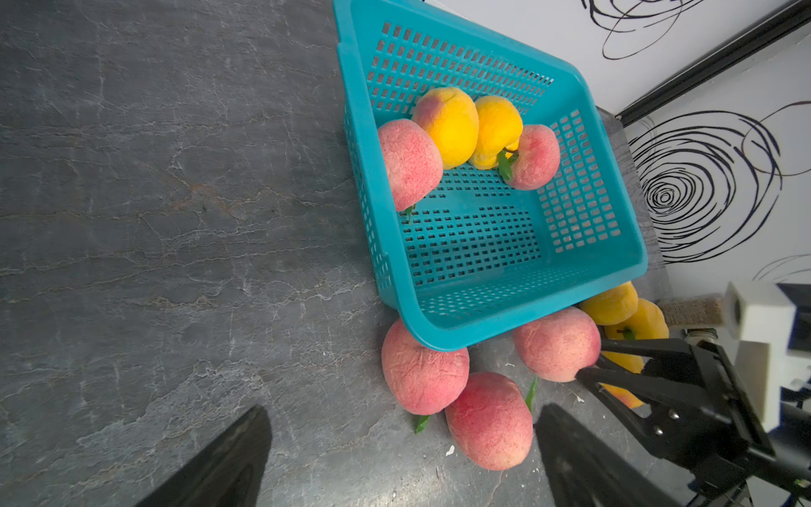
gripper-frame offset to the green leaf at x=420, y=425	17 mm to the right / 157 mm down / 104 mm forward.
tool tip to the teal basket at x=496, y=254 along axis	264 mm.
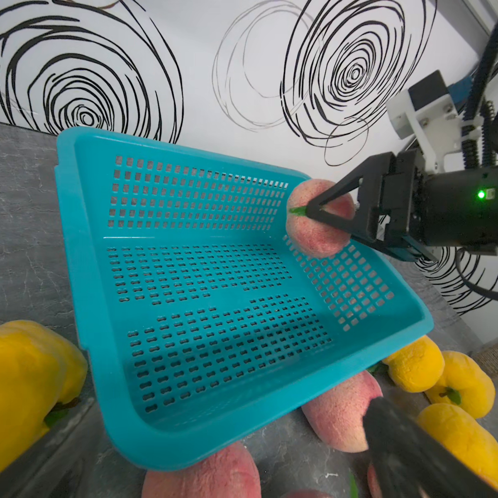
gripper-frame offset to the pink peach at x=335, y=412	89 mm to the right / 136 mm down / 94 mm forward.
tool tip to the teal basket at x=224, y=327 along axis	177 mm.
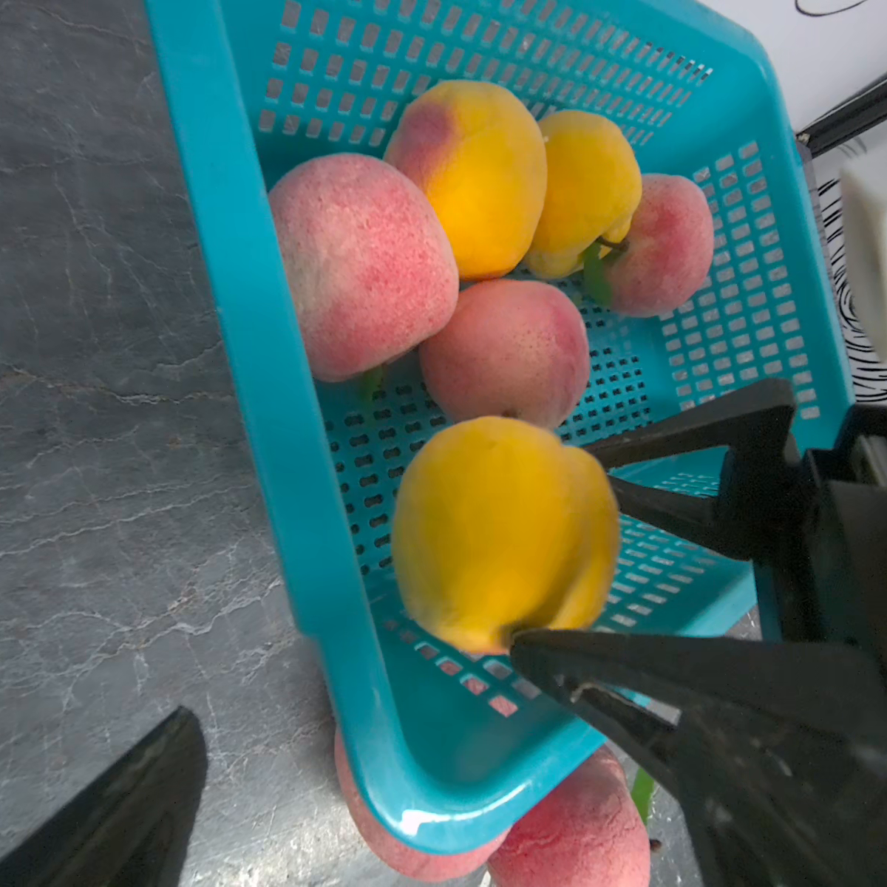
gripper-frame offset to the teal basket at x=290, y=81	58 mm to the left / 121 mm up / 175 mm forward.
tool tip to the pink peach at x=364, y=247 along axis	104 mm.
